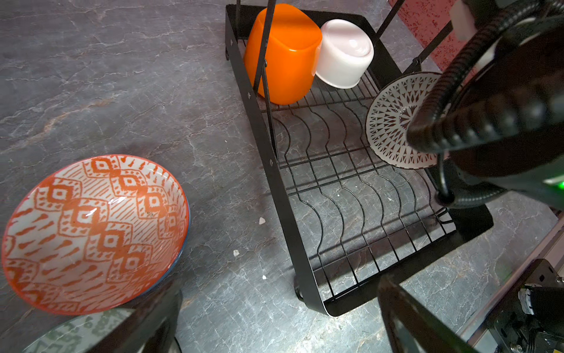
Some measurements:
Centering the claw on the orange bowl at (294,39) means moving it 0.023 m right and 0.119 m up.
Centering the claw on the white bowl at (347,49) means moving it 0.114 m right and 0.114 m up.
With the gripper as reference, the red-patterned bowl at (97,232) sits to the left.
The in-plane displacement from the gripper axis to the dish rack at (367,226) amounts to 0.135 m right and 0.110 m down.
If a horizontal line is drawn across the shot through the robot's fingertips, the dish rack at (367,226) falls above it.
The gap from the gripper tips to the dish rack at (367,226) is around 0.245 m.
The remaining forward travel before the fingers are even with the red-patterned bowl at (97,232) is 0.088 m.
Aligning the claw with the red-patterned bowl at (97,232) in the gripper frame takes 0.173 m left and 0.043 m down.
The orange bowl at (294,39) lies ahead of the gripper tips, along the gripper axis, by 0.241 m.
